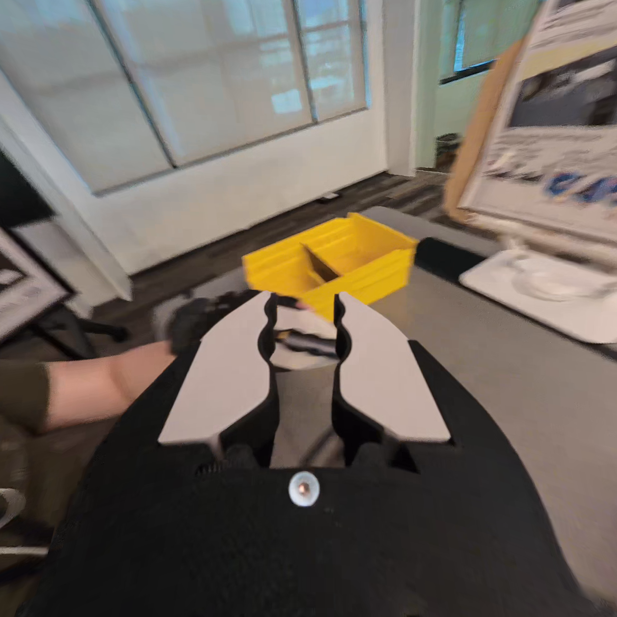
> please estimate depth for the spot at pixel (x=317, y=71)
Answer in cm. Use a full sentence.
Looking through the camera, the spot at pixel (x=317, y=71) is about 257.8 cm away.
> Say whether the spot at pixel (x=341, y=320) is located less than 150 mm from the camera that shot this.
Yep
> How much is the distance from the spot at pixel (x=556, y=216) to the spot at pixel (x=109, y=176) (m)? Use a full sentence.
Going straight from the spot at pixel (x=556, y=216) to the spot at pixel (x=109, y=176) covers 2.936 m.
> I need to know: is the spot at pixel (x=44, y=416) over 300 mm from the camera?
Yep
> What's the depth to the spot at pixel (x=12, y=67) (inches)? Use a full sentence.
Relative to the camera, the spot at pixel (x=12, y=67) sits at a depth of 68.1 in.
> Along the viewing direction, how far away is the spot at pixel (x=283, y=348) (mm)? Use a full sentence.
The distance between the lens and the spot at pixel (x=283, y=348) is 292 mm.
